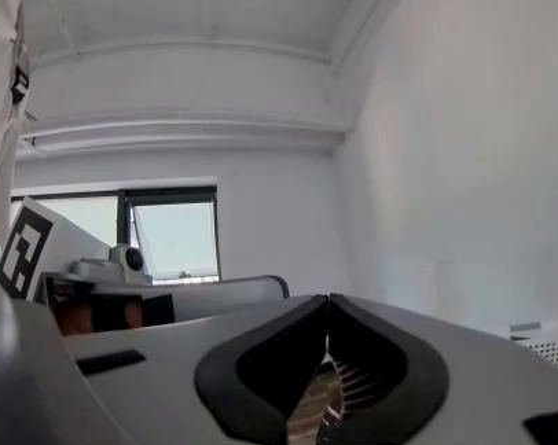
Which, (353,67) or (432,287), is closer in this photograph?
(432,287)

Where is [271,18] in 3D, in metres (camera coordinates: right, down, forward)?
(-0.204, -1.990, 1.538)

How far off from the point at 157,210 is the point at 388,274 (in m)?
2.048

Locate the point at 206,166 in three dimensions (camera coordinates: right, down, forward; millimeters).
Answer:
(-606, -444, 1703)

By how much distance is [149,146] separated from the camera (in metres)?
1.516

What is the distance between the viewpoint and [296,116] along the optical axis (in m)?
1.385

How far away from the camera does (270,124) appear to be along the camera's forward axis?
4.590ft

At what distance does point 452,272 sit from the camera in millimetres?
464

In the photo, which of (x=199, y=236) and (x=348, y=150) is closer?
(x=348, y=150)

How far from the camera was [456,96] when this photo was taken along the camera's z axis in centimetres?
56.8

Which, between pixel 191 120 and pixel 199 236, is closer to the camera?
pixel 191 120

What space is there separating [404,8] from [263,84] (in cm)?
136.5

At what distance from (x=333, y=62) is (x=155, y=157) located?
77.19 inches

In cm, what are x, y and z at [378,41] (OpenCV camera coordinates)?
(60.8, -122.7, 98.2)

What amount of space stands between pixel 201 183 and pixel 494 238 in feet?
6.633

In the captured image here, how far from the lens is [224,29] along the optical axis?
1.655 meters

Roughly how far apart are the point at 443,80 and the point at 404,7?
0.626 m

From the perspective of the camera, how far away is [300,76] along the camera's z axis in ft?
5.981

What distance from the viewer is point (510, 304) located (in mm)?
453

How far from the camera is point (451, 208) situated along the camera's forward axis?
708 mm

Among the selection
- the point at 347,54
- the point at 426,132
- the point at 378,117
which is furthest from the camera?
the point at 347,54

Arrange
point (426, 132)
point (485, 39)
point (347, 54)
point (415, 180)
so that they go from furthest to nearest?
1. point (347, 54)
2. point (415, 180)
3. point (426, 132)
4. point (485, 39)

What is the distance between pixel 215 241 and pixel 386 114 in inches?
69.65
